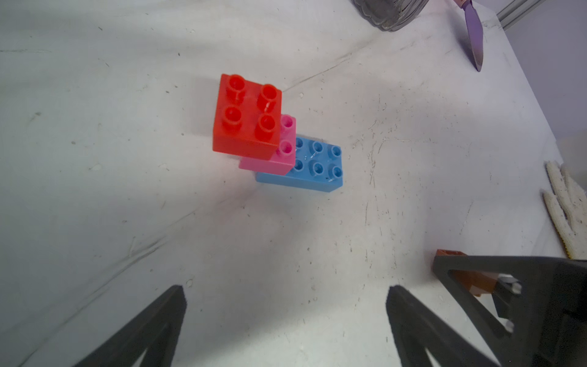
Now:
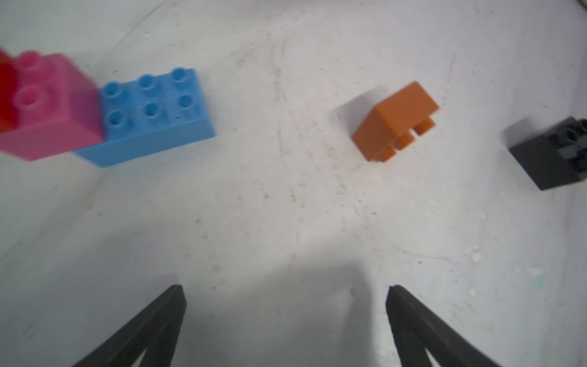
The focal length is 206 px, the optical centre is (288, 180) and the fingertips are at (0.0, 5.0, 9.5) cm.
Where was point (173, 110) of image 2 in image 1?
[327, 172]
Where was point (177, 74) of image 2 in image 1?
[336, 151]
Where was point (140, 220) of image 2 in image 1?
[273, 231]
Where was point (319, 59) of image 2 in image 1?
[399, 166]
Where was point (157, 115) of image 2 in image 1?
[321, 174]
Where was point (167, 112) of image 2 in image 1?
[324, 172]
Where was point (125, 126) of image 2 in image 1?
[301, 172]
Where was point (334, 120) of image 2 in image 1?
[399, 215]
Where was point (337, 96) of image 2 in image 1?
[404, 198]
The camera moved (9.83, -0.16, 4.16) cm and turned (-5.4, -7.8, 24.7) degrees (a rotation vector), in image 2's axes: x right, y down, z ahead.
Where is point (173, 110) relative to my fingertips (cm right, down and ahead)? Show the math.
Same point in image 1: (327, 172)
Lens distortion: small
Corrected for the turn = (327, 172) rotated by (5.4, 7.8, -24.7) degrees = (345, 130)
Parallax in x = 345 - 173 = 172 px
Pixels from centre = 345 - 288 = 57 px
Depth = (focal length * move right - pixels from centre * move ahead) / parallax = (206 * 9.83 - 57 * 4.16) / 172 = (2024.98 - 237.12) / 172 = 1787.86 / 172 = 10.4 cm
Right of the camera ≈ -5.8 cm
Down from the camera ≈ -3.3 cm
Offset = (right, down, depth) - fingertips = (-5.8, -3.3, 10.4) - (0.0, 5.0, 9.5) = (-5.8, -8.3, 0.9) cm
Between the fingers? no
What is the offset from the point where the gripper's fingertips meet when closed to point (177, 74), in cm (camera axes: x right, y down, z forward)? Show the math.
Same point in image 1: (336, 151)
Lens distortion: small
Corrected for the turn = (336, 151) rotated by (5.4, 7.8, -24.7) degrees = (345, 105)
Parallax in x = 345 - 177 = 168 px
Pixels from centre = 345 - 288 = 57 px
Depth = (focal length * move right - pixels from centre * move ahead) / parallax = (206 * 9.83 - 57 * 4.16) / 168 = (2024.98 - 237.12) / 168 = 1787.86 / 168 = 10.6 cm
Right of the camera ≈ -5.7 cm
Down from the camera ≈ -5.1 cm
Offset = (right, down, depth) - fingertips = (-5.7, -5.1, 10.6) - (0.0, 5.0, 9.5) = (-5.7, -10.1, 1.1) cm
Between the fingers? no
